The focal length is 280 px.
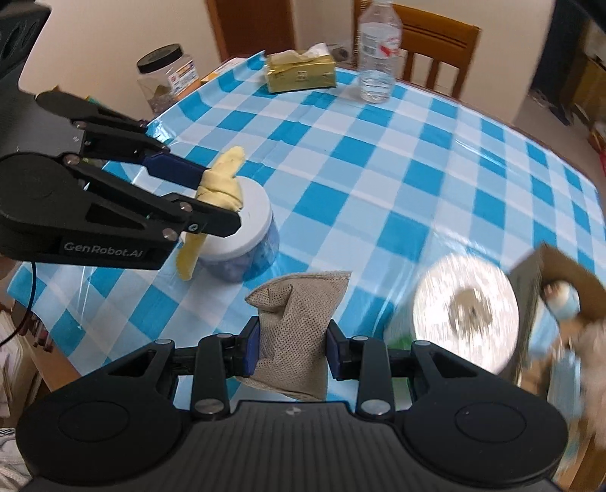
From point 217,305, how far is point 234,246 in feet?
0.274

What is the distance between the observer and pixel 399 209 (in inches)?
13.20

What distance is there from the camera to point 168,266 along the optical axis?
32.8 centimetres

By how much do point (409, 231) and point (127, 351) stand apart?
369mm

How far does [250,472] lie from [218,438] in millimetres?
12

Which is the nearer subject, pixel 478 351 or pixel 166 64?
pixel 478 351

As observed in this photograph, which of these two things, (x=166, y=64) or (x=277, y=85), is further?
(x=277, y=85)

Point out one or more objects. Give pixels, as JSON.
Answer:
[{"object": "white-lidded jar", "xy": [242, 235]}, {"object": "grey mesh cloth", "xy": [299, 322]}]

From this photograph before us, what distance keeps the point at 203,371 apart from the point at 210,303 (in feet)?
0.765

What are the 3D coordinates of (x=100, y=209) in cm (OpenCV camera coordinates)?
(-7.2, -1.9, 8.7)

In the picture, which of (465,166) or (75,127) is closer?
(75,127)

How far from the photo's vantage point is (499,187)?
0.340 m

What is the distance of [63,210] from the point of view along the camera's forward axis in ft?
0.238

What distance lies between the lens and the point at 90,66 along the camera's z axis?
0.669 metres

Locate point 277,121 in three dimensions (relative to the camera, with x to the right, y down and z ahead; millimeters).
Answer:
(-29, -234, 439)

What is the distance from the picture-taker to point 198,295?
1.007 feet

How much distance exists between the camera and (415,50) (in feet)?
1.988

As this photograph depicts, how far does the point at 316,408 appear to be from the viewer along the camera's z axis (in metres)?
0.061
